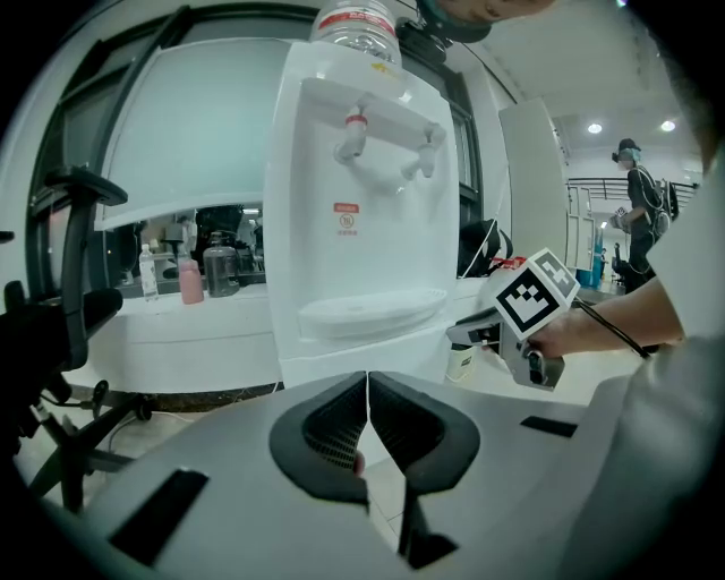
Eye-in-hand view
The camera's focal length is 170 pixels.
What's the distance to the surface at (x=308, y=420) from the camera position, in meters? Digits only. 0.06
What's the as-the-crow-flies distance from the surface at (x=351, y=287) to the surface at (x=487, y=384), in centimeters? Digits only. 71
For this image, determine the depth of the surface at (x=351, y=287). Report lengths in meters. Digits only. 0.23
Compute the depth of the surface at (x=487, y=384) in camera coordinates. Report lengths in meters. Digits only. 0.55
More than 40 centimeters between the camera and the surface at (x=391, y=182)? no
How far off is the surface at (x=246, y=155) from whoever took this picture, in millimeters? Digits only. 568
